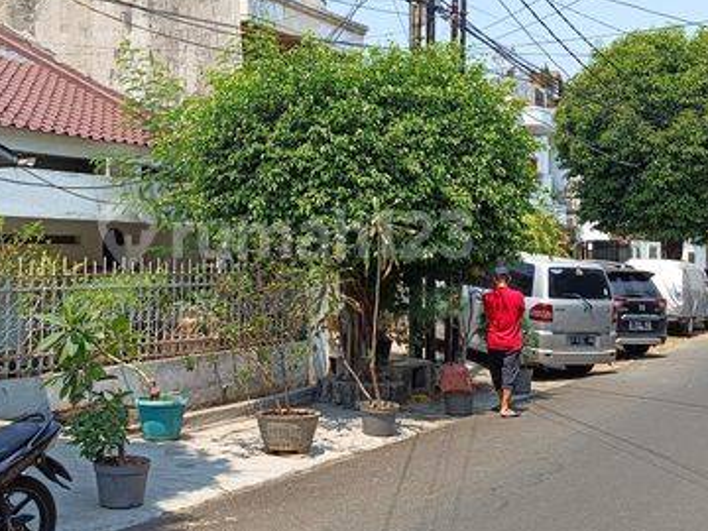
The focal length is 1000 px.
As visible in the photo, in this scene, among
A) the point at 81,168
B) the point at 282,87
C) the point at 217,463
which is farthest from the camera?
the point at 81,168

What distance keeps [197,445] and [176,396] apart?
103 cm

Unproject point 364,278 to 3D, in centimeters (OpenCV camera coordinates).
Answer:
(12, 15, 1177)

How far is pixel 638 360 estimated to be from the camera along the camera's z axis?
19.0 m

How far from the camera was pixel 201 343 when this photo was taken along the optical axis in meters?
11.3

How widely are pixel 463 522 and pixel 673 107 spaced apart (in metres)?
23.1

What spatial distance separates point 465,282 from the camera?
12608 mm

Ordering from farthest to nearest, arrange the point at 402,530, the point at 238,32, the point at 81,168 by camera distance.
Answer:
1. the point at 238,32
2. the point at 81,168
3. the point at 402,530

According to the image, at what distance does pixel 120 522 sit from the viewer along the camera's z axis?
270 inches

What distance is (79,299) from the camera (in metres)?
7.65

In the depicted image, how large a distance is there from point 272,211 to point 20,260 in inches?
106

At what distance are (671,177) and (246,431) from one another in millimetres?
19799

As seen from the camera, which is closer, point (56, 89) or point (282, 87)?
point (282, 87)

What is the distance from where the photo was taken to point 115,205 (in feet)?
50.0

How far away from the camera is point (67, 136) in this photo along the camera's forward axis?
14.4 m

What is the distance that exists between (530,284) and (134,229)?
6.73 m

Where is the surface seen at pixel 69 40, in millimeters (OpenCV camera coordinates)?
(-6514, -5163, 22323)

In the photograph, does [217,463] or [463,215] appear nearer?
[217,463]

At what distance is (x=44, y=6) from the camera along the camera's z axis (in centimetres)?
2273

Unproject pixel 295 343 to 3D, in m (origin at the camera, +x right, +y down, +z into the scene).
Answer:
(-0.73, 0.96, 12.34)

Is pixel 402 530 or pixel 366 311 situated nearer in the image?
pixel 402 530

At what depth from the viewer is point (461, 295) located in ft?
41.9

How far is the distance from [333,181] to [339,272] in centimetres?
155
